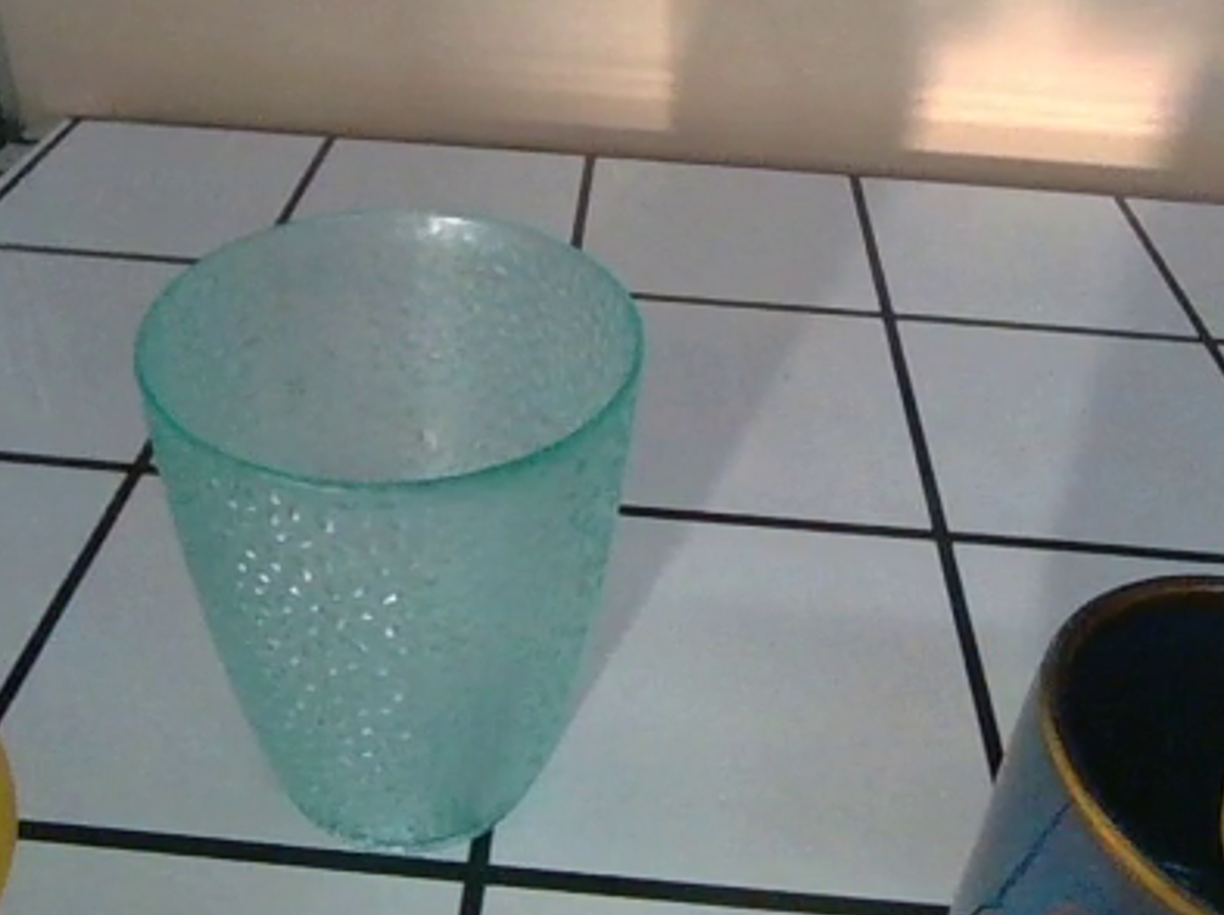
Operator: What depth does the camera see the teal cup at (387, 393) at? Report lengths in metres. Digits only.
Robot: 0.220
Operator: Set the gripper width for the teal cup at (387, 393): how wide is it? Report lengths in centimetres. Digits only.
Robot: 6.9
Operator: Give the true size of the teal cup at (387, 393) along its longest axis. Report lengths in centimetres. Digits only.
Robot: 10.9
